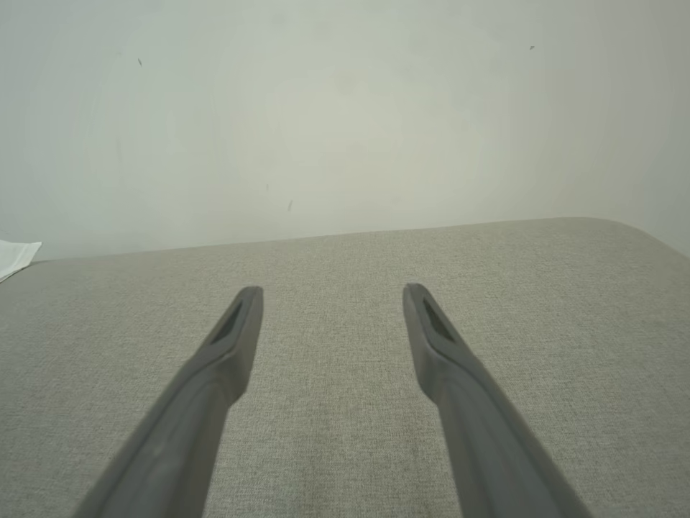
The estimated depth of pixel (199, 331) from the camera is 0.290 m.
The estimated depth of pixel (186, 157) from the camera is 0.598 m.
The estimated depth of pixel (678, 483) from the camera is 0.155 m.
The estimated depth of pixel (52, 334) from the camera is 0.308 m.
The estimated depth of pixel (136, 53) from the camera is 0.540 m.
